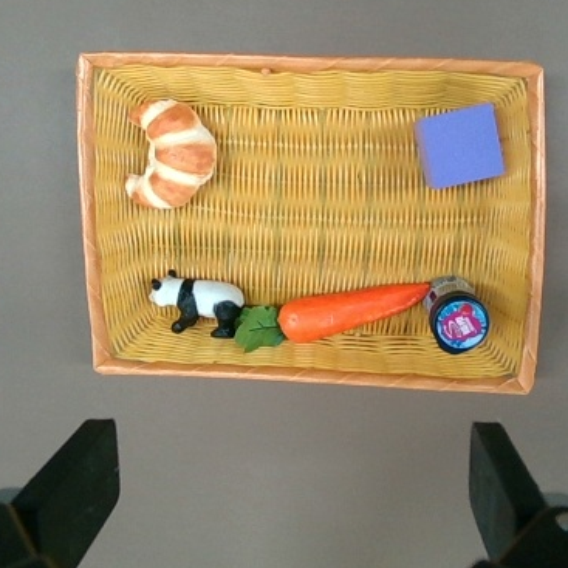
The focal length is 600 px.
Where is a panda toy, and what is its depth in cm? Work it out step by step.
Location: (200, 297)
Edges: (149, 296), (238, 315)
Size in the image = √((238 − 149)² + (315 − 296)²) = 91 px
Actual size ≈ 8.8 cm
Depth = focal length × actual size / size in the image = 600 × 8.8 / 91 = 58.0 cm
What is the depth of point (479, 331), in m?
0.489
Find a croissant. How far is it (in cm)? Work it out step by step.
Location: (183, 146)
Edges: (169, 208), (174, 102)
Size in the image = √((174 − 169)² + (208 − 102)²) = 106 px
Actual size ≈ 9.5 cm
Depth = focal length × actual size / size in the image = 600 × 9.5 / 106 = 53.8 cm
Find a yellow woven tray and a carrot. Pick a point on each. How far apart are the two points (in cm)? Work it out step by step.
Yellow woven tray: at (318, 205), depth ≈ 57.3 cm
Carrot: at (311, 318), depth ≈ 55.3 cm
Gap in the image plane ≈ 10.5 cm
Depth gap = 57.3 − 55.3 = 2.0 cm
Distance = √(gap in the image plane² + depth gap²) = √(10.5² + 2.0²) = 10.7 cm
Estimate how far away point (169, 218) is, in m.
0.580
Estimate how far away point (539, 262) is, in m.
0.503
